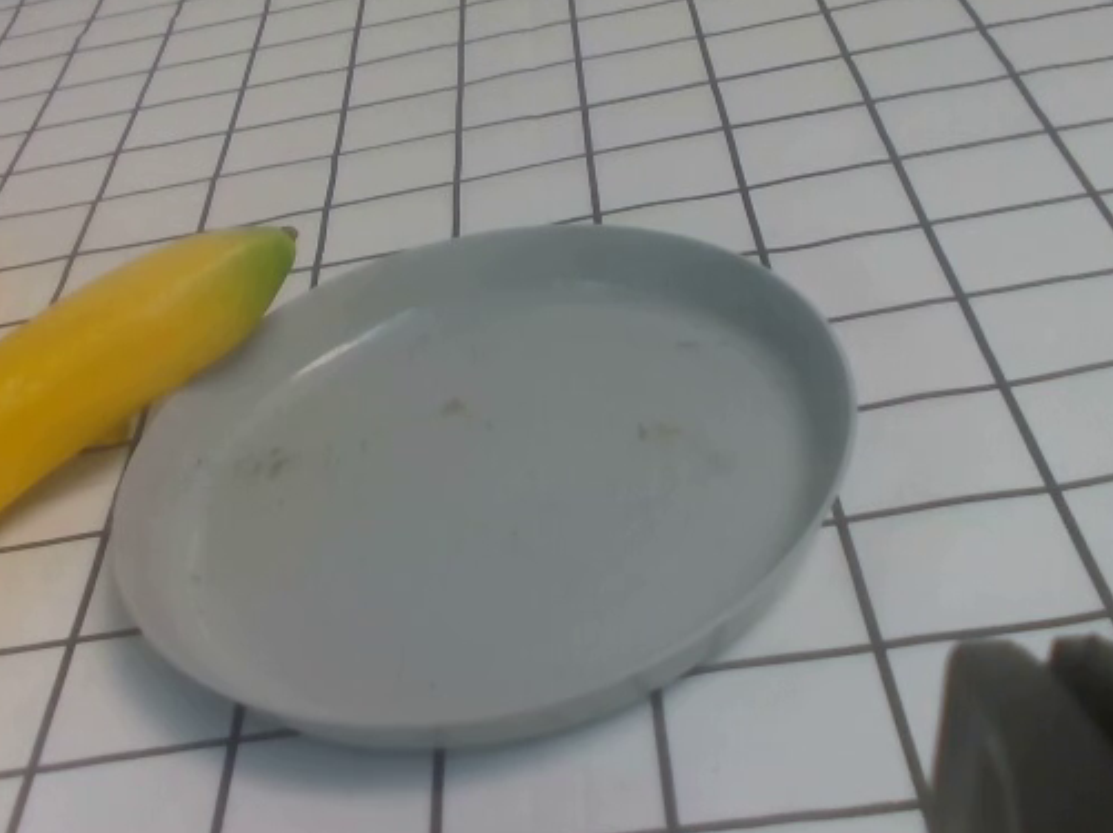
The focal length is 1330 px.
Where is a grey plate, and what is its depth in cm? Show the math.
Position in the image: (507, 472)
Edges: (116, 575), (852, 405)
Size in pixels = sqrt((852 - 116)^2 + (575 - 405)^2) = 755 px
Real size ≈ 17.8 cm
Depth = focal length * real size / size in pixels = 1330 * 17.8 / 755 = 31.4 cm
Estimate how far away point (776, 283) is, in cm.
35.3
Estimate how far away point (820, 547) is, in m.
0.30
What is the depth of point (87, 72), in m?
0.61
